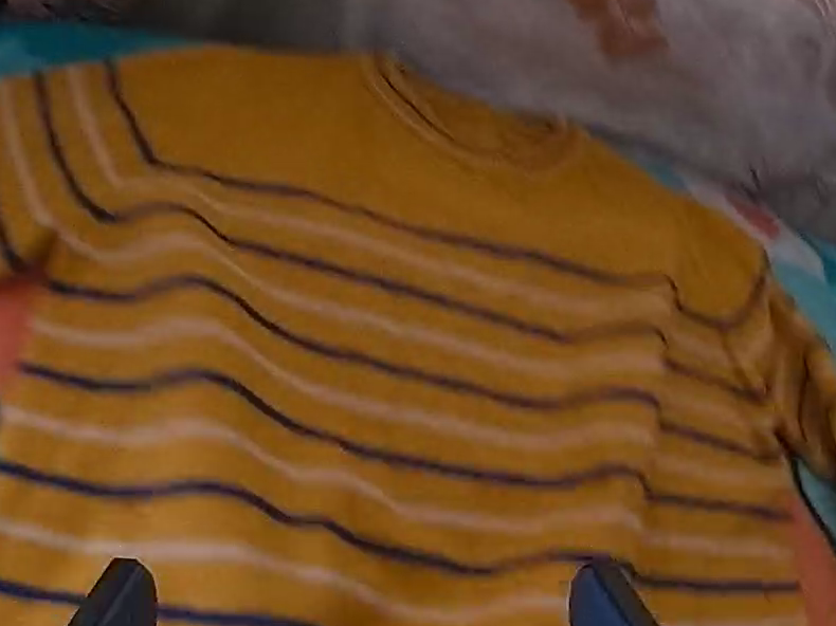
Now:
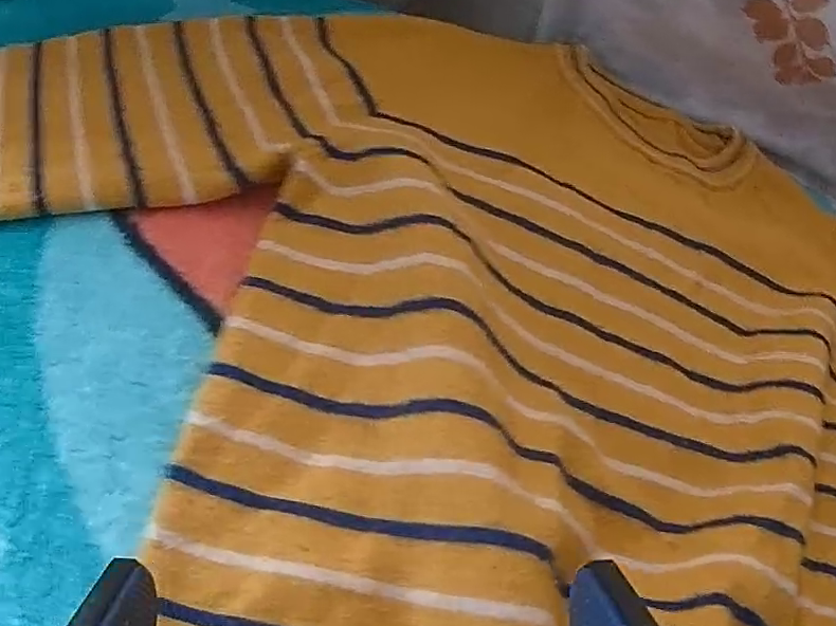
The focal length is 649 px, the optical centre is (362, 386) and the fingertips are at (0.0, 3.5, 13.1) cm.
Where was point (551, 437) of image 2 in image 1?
[334, 496]
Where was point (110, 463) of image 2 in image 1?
out of view
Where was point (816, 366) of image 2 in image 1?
[649, 364]
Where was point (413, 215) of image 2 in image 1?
[176, 276]
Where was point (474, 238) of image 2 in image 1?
[245, 291]
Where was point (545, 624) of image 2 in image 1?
out of view
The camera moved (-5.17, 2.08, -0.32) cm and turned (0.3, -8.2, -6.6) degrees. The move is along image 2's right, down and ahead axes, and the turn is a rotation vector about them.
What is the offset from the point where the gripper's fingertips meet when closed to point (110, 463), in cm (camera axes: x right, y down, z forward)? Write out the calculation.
Match in image 1: out of view, so can't triangulate
Estimated depth ≈ 20.0 cm
Right of the camera ≈ -8.3 cm
Down from the camera ≈ 2.5 cm
From the fingertips = (right, down, depth) − fingertips = (-8.3, 2.5, 20.0) − (0.0, 3.5, 13.1) = (-8.3, -1.0, 6.9) cm
If I closed now, would that point be between the fingertips? no
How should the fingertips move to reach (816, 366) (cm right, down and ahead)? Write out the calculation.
Match in image 1: (649, 364)
Lens distortion: too large to triangulate
Estimated depth ≈ 26.1 cm
Right of the camera ≈ 22.2 cm
Down from the camera ≈ -1.0 cm
From the fingertips = (right, down, depth) − fingertips = (22.2, -1.0, 26.1) − (0.0, 3.5, 13.1) = (22.2, -4.5, 13.0) cm
If I closed now, would that point be between the fingertips? no
